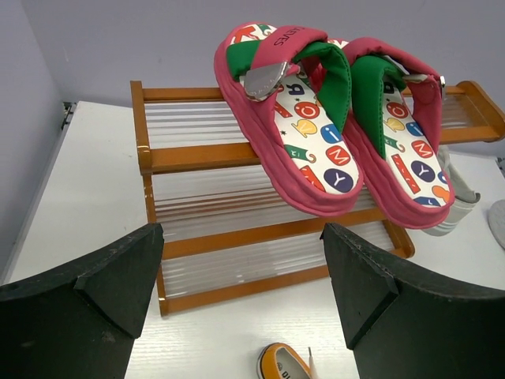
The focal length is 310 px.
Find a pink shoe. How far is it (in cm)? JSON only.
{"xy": [265, 63], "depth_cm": 27.5}
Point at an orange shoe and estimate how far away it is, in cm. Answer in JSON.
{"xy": [279, 362], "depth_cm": 43.7}
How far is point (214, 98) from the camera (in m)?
0.34
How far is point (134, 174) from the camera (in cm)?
59.8
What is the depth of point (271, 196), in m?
0.64
